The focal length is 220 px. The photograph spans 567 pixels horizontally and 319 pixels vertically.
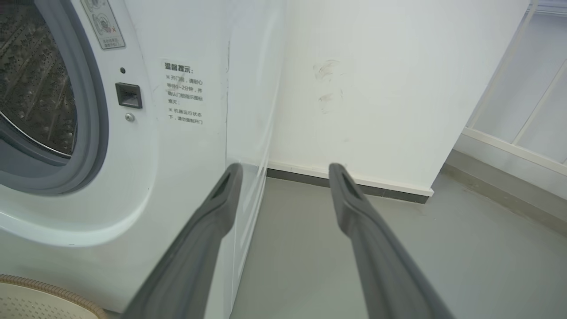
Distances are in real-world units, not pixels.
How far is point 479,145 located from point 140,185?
170.2 centimetres

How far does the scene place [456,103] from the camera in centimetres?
75.4

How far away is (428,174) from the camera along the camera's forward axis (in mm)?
890

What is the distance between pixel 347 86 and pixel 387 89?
0.138 metres

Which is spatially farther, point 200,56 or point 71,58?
point 71,58

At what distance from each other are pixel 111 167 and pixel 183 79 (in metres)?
0.169

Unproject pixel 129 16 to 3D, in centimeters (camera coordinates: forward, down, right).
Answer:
(15.7, -10.5, -11.4)

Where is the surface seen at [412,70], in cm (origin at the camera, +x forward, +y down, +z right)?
(72.0, -29.0, 43.3)

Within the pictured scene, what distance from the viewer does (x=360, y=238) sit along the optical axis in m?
0.076

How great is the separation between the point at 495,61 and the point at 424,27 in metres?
0.271

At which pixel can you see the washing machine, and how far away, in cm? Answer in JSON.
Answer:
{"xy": [154, 177], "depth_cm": 23.1}

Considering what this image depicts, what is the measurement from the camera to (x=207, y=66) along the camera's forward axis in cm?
16.9

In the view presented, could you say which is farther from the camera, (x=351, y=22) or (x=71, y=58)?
(x=351, y=22)

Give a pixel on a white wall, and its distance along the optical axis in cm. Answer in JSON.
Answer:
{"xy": [376, 88], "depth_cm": 75.9}

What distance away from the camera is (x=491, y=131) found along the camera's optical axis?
121.2cm

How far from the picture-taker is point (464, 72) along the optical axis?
705 mm

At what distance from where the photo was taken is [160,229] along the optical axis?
27.1 cm

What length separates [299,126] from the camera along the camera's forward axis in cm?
85.4

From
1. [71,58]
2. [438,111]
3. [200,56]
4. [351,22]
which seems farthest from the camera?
[438,111]

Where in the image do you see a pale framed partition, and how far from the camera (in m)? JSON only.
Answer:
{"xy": [522, 110], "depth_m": 1.098}
